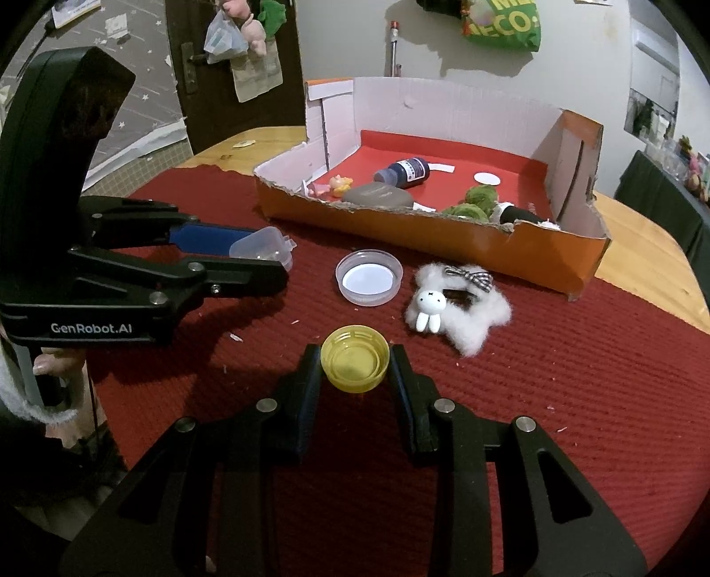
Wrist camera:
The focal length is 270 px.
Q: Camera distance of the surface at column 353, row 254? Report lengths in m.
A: 0.180 m.
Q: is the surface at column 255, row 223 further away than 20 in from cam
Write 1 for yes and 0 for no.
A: 0
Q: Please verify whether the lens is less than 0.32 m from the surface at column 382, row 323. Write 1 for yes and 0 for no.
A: 1
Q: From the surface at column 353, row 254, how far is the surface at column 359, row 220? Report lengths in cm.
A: 2.3 cm.
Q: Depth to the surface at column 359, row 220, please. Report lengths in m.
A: 0.181 m.
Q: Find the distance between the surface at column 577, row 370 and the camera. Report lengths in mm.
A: 115 mm.
